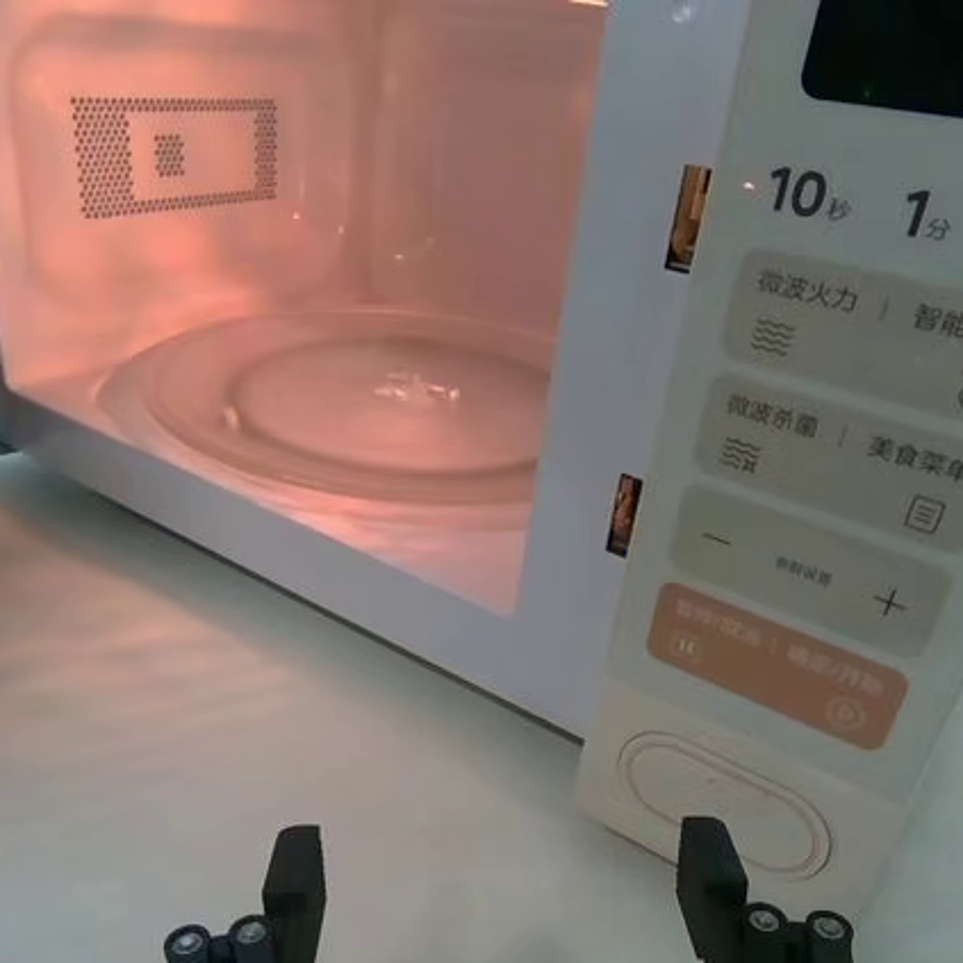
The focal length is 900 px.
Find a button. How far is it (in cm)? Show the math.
Location: (836, 581)
Endpoints: (678, 522), (936, 619)
Apparent span = sqrt((936 - 678)^2 + (619 - 522)^2) = 276 px
True span ≈ 5.6 cm
Distance = focal length * true span / apparent span = 900 * 5.6 / 276 = 18.3 cm
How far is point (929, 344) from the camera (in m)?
0.16
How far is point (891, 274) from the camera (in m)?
0.16
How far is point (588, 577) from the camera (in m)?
0.24
